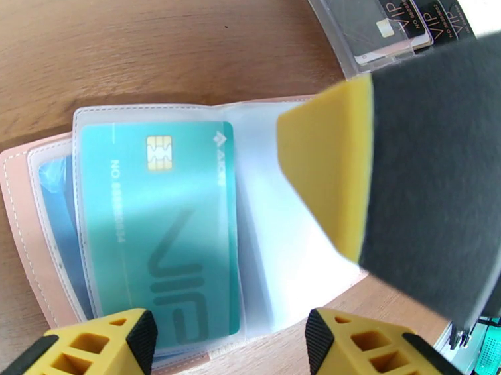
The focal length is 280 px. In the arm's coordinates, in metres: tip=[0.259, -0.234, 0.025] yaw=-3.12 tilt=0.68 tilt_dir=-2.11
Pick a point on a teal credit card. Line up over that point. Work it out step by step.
Teal credit card: at (156, 197)
Going straight down, the gripper lands at: (228, 306)
Gap right in the picture ≈ -0.027 m
Gap up in the picture ≈ 0.043 m
Picture right, in the arm's axes = (cos(yaw), sin(yaw)) = (cos(-3.12), sin(-3.12)) = (-1.000, -0.022)
Picture up, in the arm's axes = (-sin(yaw), cos(yaw)) = (0.022, -1.000)
Move = gap right × picture right + gap up × picture up = -0.027 × (-1.000, -0.022) + 0.043 × (0.022, -1.000) = (0.028, -0.042) m
Target = tip + move = (0.259, -0.234) + (0.028, -0.042) = (0.287, -0.276) m
Length of the move = √(0.028² + (-0.042)²) = 0.050 m
Lined up already (within 0.02 m)? 0.050 ≥ 0.02, so no
